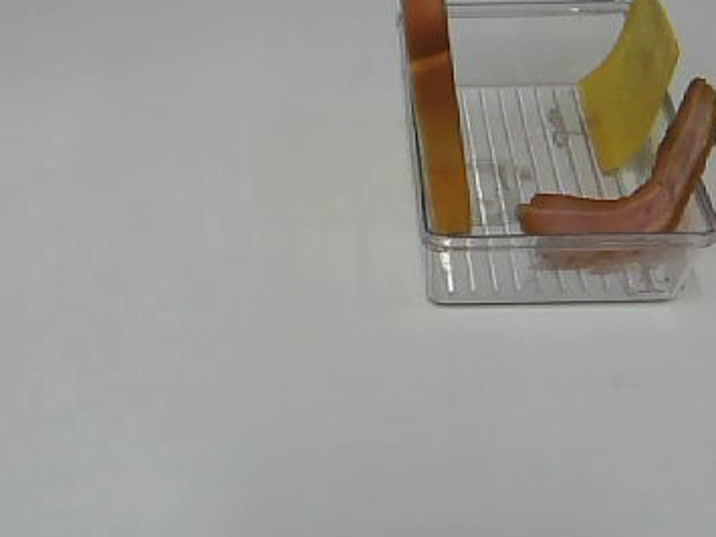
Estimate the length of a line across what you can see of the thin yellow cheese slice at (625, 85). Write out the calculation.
Physical size ≈ 8.3 cm
Edge pixels: (595, 152), (662, 5)
Size in the image = √((662 − 595)² + (152 − 5)²) = 162 px
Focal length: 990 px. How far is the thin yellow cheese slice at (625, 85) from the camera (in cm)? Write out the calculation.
Distance = focal length × physical size / size in the image = 990 × 8.3 / 162 = 50.7 cm
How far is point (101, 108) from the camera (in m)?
0.578
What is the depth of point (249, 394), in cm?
44.5
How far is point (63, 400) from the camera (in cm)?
44.1
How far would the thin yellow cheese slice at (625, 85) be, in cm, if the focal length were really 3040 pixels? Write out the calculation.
Distance = focal length × physical size / size in the image = 3040 × 8.3 / 162 = 155.8 cm
